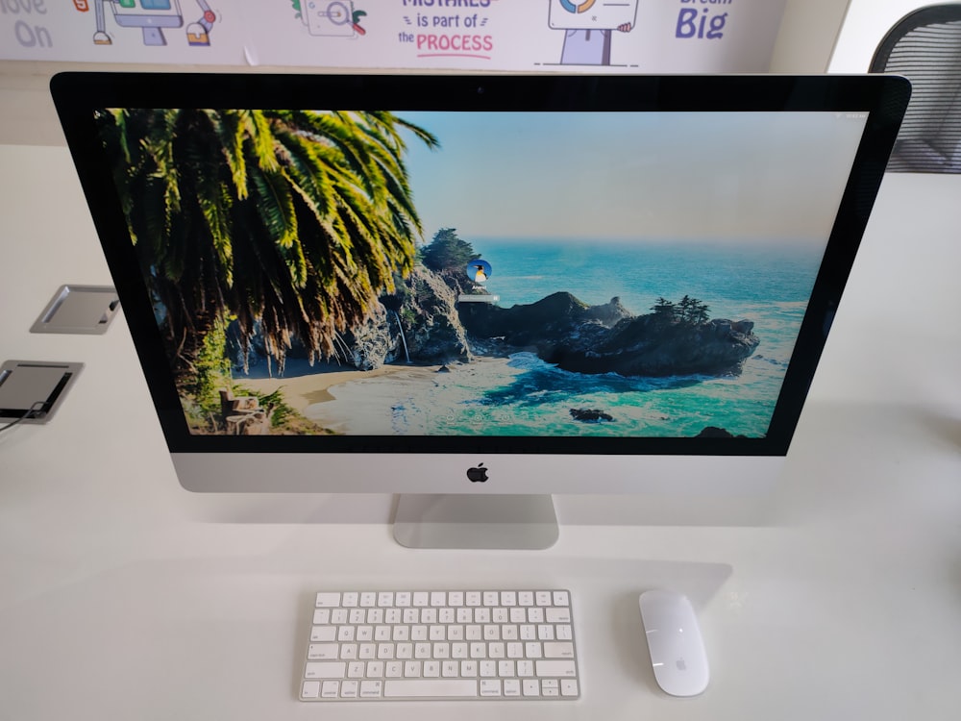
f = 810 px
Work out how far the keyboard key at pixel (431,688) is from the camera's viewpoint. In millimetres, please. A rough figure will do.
790mm
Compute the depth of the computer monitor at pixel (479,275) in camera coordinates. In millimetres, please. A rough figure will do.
732mm
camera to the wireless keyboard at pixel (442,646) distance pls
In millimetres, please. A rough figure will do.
817mm
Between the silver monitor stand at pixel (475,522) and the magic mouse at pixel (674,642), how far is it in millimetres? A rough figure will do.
259mm
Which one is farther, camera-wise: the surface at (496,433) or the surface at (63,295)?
the surface at (63,295)
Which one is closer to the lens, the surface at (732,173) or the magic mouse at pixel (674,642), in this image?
the surface at (732,173)
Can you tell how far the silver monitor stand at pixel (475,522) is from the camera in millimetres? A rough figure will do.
952mm
